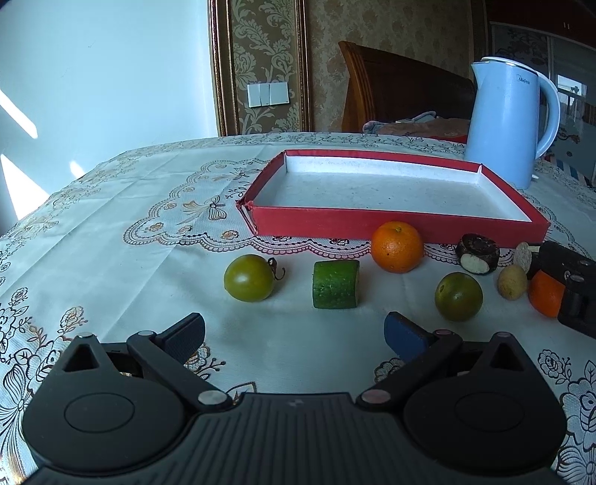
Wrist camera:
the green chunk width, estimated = 27 millimetres
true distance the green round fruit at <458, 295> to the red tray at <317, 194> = 217 millimetres
